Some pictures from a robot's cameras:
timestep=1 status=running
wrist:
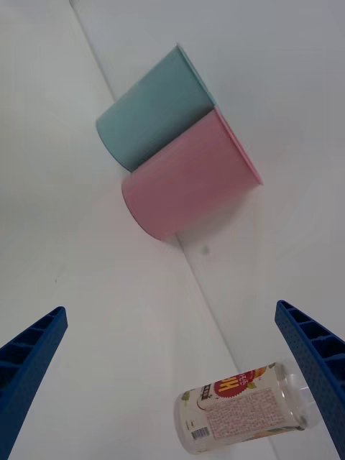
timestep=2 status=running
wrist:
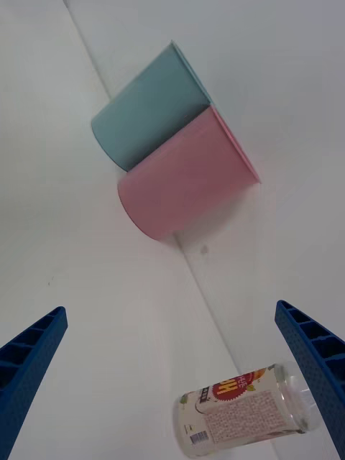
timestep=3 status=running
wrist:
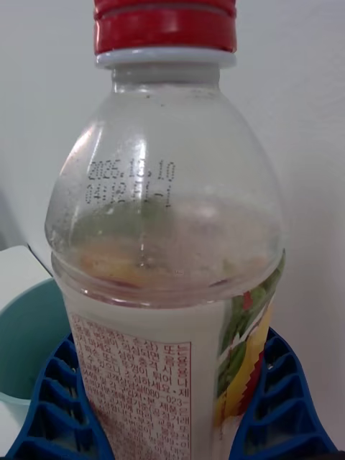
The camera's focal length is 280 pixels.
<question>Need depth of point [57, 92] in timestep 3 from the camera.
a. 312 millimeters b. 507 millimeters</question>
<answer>a.</answer>
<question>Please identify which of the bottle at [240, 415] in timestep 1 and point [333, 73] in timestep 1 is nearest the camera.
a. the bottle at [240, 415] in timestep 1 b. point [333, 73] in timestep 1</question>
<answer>a.</answer>
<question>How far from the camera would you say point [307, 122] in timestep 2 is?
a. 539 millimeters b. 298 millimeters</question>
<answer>a.</answer>
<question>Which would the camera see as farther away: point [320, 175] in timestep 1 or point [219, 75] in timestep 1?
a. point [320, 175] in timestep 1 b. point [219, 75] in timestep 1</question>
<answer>b.</answer>
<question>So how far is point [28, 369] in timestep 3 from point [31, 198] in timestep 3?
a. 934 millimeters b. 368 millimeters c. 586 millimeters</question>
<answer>b.</answer>
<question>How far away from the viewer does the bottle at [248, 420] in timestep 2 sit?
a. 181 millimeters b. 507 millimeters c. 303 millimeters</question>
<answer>c.</answer>
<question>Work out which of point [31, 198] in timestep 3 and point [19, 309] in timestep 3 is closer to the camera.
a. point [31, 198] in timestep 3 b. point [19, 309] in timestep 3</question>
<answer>b.</answer>
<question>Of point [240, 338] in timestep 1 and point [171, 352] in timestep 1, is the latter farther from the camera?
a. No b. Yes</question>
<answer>a.</answer>
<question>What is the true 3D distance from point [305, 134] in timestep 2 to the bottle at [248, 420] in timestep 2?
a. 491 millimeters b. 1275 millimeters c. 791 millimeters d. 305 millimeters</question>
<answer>a.</answer>
